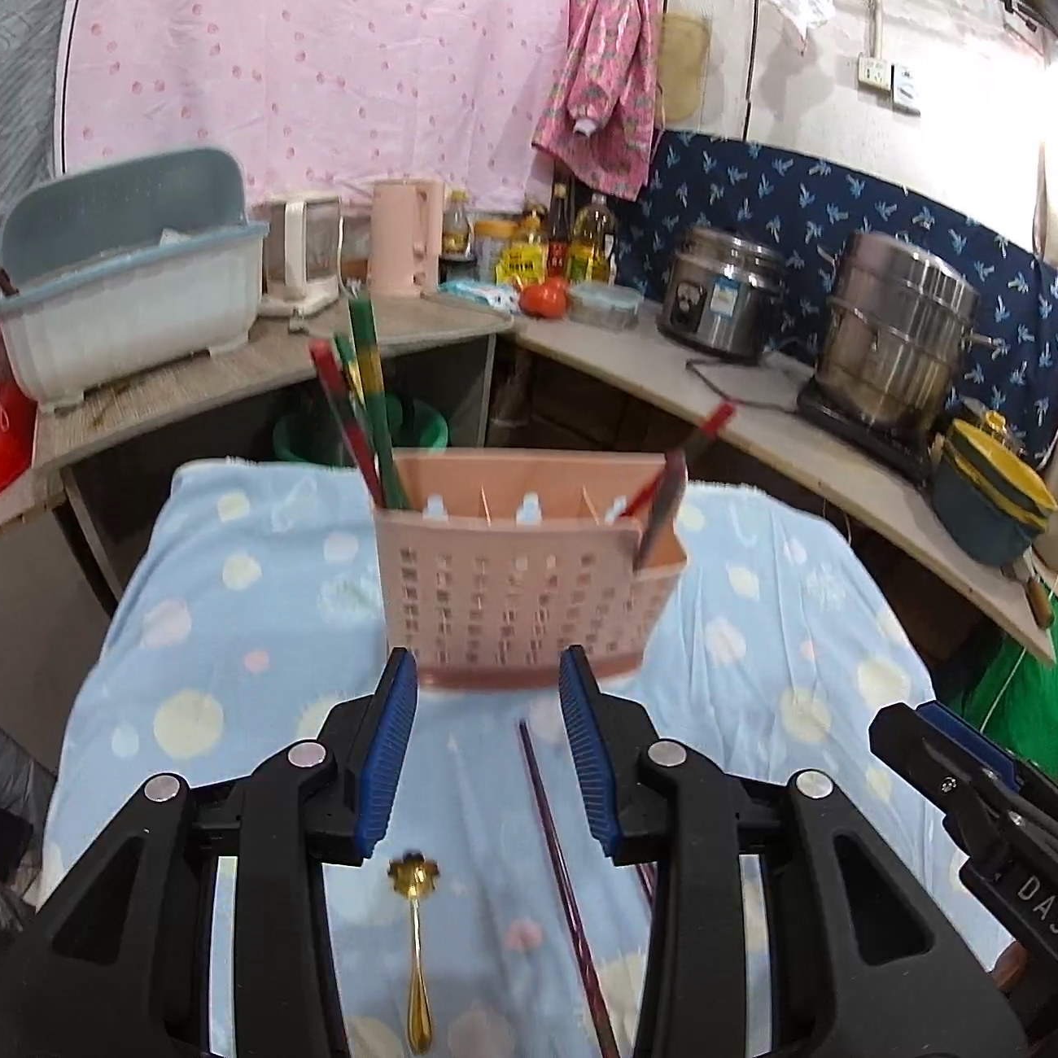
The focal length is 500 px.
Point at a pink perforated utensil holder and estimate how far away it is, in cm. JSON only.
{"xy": [487, 592], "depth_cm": 27.0}
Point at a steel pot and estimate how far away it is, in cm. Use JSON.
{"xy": [722, 303], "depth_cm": 82.8}
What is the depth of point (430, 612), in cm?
28.1
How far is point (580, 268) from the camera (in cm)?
107.1
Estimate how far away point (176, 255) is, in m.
0.463
